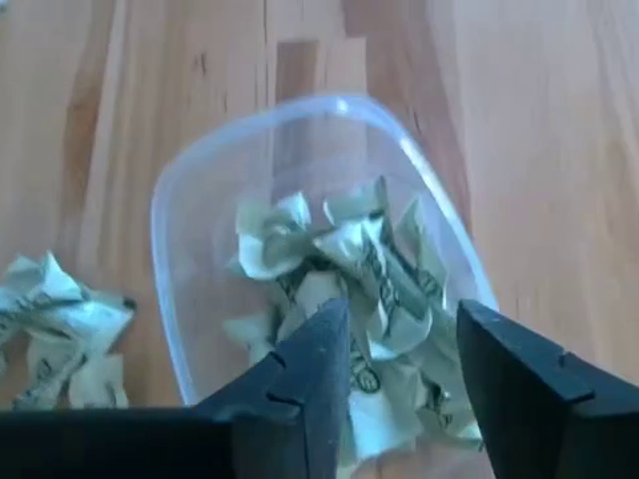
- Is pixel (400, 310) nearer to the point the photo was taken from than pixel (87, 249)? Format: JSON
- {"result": true}
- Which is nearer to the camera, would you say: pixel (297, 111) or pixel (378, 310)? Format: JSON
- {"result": "pixel (378, 310)"}
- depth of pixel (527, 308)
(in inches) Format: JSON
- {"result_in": 6.6}
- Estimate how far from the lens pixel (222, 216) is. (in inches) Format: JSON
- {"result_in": 7.9}
